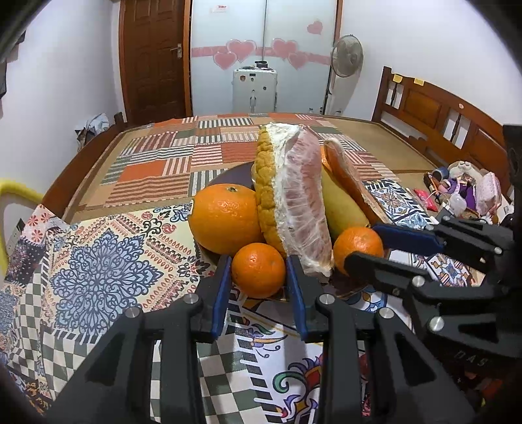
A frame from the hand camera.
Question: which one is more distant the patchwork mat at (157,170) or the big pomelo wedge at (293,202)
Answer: the patchwork mat

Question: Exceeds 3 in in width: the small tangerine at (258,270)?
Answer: no

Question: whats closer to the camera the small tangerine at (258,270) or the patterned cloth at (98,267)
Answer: the small tangerine

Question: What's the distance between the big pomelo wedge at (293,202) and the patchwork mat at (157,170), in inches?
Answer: 25.3 in

